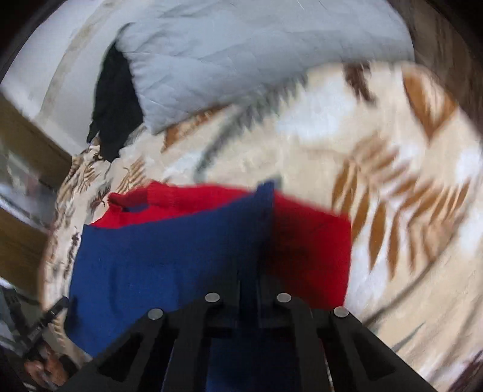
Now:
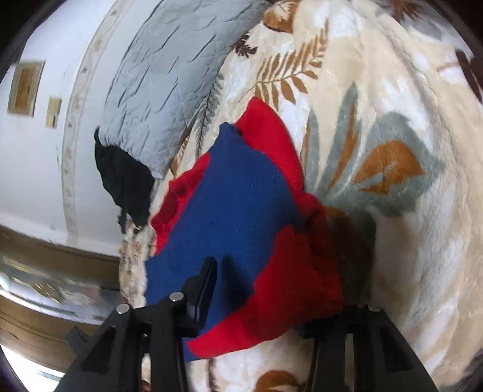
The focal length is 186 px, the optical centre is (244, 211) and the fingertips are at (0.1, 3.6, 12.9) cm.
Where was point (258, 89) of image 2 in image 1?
[346, 173]
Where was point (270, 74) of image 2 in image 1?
[373, 167]
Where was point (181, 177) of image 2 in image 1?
[168, 188]
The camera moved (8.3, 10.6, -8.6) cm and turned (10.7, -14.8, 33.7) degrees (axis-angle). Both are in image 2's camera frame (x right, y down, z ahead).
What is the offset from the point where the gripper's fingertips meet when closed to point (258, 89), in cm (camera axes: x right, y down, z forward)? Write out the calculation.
In image 1: (346, 173)
Lens distortion: large, but it has little effect on this depth
With the camera's turn undone = (346, 173) rotated by (-10.7, 14.8, -33.7) degrees = (373, 133)
Shift in x = 373 - 258 = 115 px
Pixels from centre = 373 - 244 = 129 px
Depth = (focal length * move right - pixels from centre * move ahead) / shift = (186 * 8.3 - 129 * (-8.6)) / 115 = (1543.8 - (-1109.4)) / 115 = 2653.2 / 115 = 23.1 cm
Right of the camera ≈ 2.1 cm
Down from the camera ≈ -18.0 cm
From the fingertips = (right, down, depth) - fingertips = (2.1, -18.0, 23.1) - (0.1, 3.6, 12.9) = (2.0, -21.6, 10.2) cm
Would the fingertips close on that exact spot? no
